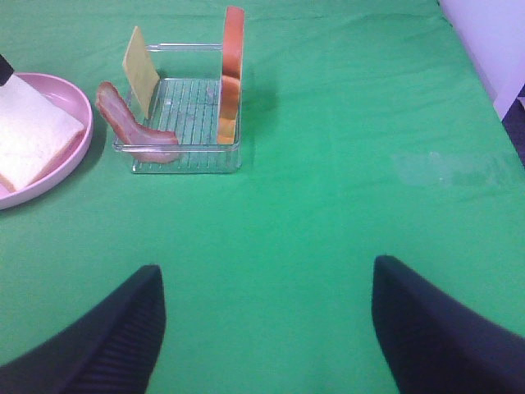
If a vertical line swept across the image from left to right, which would it hit last: the bacon at (132,133) or the white bread slice at (38,130)? the bacon
Which direction, left or right as seen by the camera, moves the bacon at (132,133) horizontally farther from the white bread slice at (38,130)? right
